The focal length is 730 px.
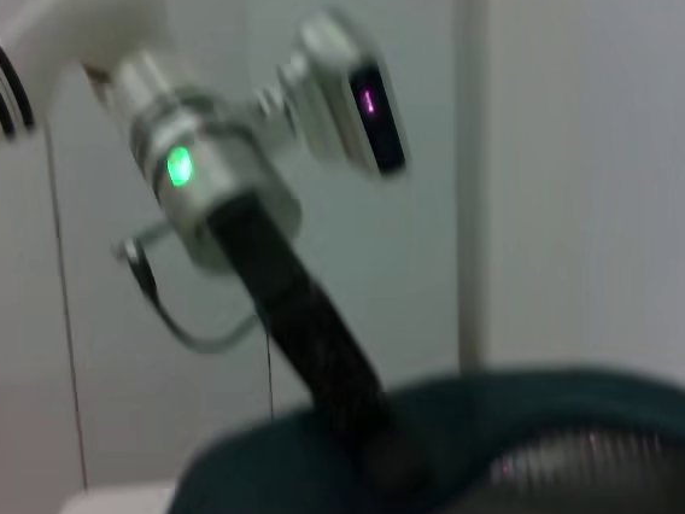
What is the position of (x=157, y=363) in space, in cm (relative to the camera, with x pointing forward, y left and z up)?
(149.5, 37.9, -21.9)

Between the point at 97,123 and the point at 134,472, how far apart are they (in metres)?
0.723

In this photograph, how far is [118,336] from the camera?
4.841 feet

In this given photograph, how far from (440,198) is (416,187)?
0.051m

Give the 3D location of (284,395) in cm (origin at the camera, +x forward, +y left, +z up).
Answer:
(152.6, 12.2, -28.9)

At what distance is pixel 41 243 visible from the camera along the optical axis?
1.427m

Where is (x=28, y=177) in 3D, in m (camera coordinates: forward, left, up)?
(1.403, 0.600, 0.151)

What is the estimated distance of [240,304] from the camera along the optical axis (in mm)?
1466

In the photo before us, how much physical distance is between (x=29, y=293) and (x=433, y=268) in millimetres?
794

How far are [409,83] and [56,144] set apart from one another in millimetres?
675

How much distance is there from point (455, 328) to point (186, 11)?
2.585ft

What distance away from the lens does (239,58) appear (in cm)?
135.7

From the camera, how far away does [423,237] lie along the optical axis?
4.623 ft

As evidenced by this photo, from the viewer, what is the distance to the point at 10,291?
1438 mm

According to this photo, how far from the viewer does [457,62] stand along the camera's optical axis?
135.0 cm

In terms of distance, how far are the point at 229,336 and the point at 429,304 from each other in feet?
1.341

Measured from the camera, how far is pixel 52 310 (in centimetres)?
145.2

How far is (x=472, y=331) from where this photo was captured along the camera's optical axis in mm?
1456
